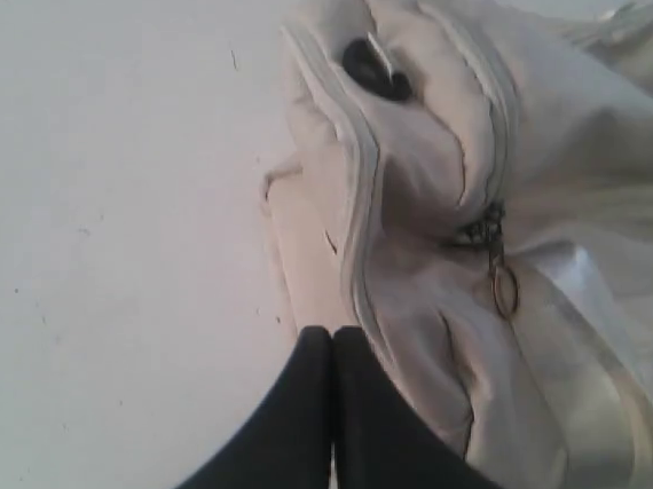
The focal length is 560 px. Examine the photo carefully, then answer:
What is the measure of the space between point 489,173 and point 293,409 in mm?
195

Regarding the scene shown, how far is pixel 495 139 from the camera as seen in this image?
0.261 metres

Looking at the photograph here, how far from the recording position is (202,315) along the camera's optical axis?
0.365 m

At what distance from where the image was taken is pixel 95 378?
13.17 inches

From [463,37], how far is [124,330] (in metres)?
0.261

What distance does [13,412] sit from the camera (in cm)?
31.8

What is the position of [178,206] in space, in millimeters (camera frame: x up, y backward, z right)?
(28, -414, -109)

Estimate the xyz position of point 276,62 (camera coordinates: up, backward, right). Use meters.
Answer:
(0.174, -0.532, -0.048)

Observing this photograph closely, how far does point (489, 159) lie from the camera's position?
0.252m

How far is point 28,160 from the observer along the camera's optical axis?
0.421 metres

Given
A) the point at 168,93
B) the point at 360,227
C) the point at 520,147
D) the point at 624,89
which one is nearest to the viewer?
the point at 360,227

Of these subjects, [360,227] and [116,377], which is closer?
[360,227]

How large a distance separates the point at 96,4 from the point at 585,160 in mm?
478

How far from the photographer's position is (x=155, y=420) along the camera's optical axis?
32.5 centimetres

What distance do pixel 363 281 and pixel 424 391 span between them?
59mm

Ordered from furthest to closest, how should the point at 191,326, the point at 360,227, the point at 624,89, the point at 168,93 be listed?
the point at 168,93
the point at 191,326
the point at 624,89
the point at 360,227

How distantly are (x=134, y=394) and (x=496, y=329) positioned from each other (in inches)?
8.10

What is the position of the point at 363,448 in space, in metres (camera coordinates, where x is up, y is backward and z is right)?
(-0.026, -0.075, 0.005)

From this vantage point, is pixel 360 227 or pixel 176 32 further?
pixel 176 32

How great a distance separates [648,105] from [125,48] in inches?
16.90

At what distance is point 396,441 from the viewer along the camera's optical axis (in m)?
0.077

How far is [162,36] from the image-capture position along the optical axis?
533mm

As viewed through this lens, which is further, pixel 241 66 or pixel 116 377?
pixel 241 66
